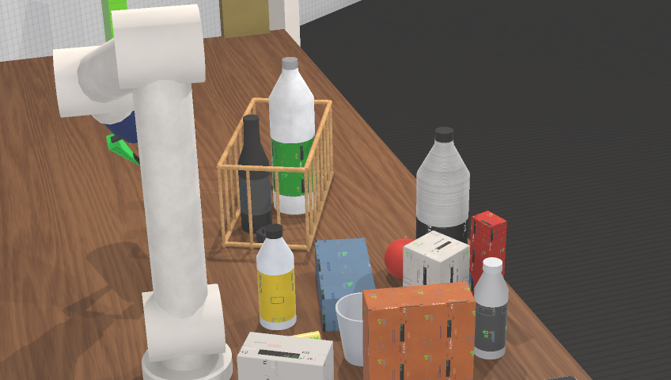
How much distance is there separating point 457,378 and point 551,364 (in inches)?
10.04

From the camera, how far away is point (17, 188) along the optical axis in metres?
2.43

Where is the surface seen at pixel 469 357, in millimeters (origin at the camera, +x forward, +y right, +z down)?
(1612, 188, 235)

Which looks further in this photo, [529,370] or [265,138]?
[265,138]

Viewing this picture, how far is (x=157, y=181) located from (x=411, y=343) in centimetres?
42.2

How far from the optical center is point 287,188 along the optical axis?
2273 millimetres

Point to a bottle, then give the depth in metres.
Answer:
(291, 135), 2.221 metres

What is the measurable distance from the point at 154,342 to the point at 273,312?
25.6cm

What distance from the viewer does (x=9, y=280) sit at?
6.839ft

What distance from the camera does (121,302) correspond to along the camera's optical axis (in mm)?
2011

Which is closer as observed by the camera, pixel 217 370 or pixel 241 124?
pixel 217 370

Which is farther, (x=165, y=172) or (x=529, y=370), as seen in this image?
(x=529, y=370)

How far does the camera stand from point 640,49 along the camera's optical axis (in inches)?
209.45

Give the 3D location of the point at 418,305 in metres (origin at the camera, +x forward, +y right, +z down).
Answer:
(1.568, 0.114, 0.157)

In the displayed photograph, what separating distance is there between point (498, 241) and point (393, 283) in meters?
0.24

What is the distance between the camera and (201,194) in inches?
93.99

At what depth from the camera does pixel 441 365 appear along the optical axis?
161.2 cm

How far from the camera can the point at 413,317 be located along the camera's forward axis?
1571 mm
